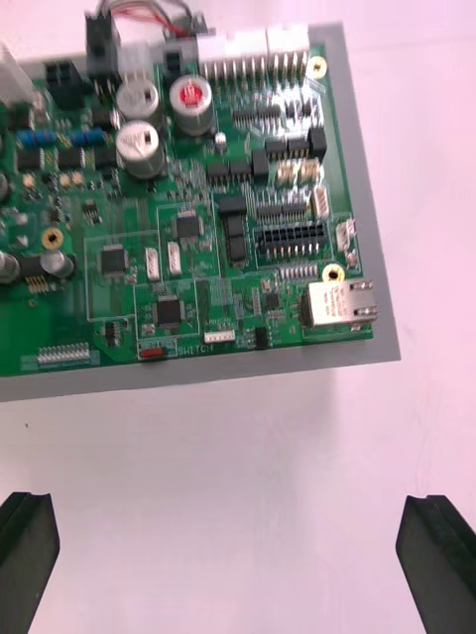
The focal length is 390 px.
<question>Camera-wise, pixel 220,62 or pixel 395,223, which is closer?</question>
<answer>pixel 220,62</answer>
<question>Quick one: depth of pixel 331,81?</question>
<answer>17.9 cm</answer>
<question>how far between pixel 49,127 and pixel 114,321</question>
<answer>10.0 cm</answer>
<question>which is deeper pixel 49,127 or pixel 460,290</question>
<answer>pixel 460,290</answer>
